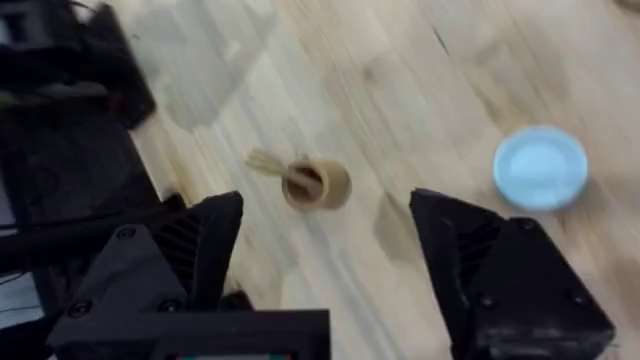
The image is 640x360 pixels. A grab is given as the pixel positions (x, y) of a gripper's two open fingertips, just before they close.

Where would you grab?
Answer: [[518, 209], [558, 124]]

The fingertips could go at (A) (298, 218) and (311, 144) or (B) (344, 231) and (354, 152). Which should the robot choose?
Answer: A

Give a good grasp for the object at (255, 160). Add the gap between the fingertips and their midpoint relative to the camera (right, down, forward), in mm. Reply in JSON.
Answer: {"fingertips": [[297, 215], [312, 145]], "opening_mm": 84, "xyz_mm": [-22, 8, 424]}

